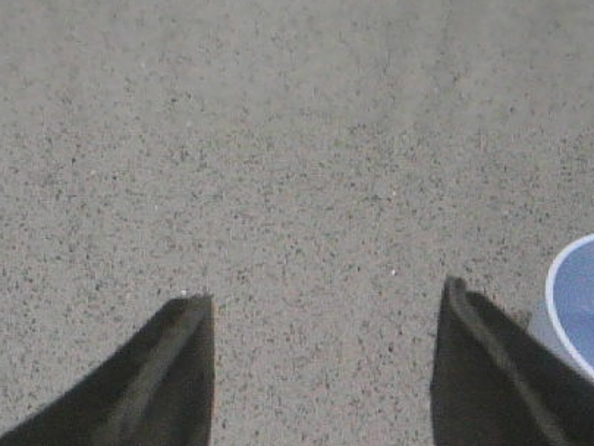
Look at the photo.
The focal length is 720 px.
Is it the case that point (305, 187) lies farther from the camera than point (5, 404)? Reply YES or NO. YES
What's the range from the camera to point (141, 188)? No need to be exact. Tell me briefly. 43 cm, roughly.
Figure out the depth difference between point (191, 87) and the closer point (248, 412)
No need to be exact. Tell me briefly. 15 cm.
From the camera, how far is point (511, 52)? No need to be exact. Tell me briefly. Estimated at 53 cm.
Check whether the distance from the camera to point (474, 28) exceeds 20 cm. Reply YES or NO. YES
